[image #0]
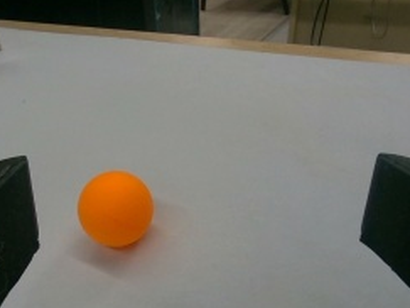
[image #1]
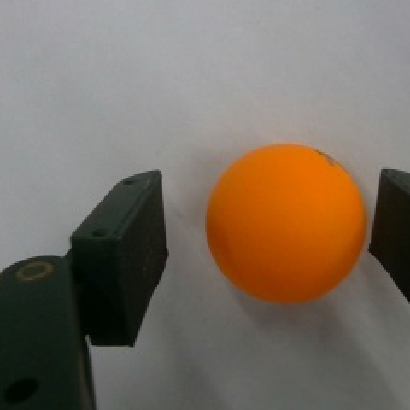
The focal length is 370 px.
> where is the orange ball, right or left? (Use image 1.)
Right.
